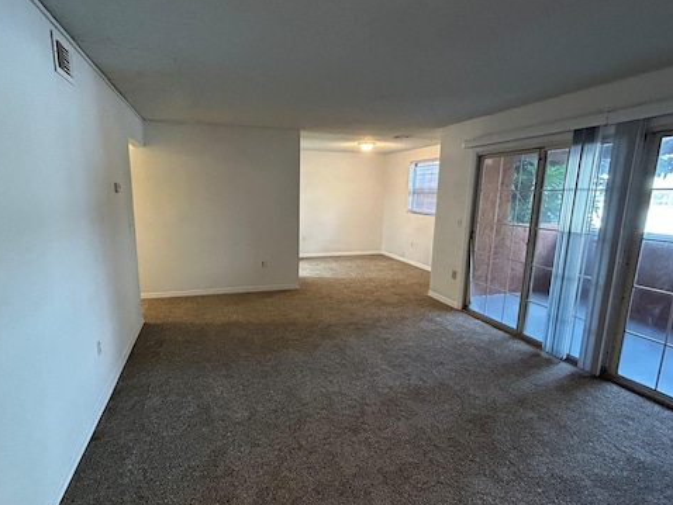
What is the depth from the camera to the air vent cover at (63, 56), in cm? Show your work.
Edge pixels: (52, 29), (73, 83)
Physical size across the line of sight ≈ 31.0 cm
Size in pixels = sqrt((73 - 52)^2 + (83 - 29)^2) = 58 px
Focal length ≈ 380 px
Distance from the camera = focal length * physical size / size in pixels = 380 * 31.0 / 58 = 203.1 cm
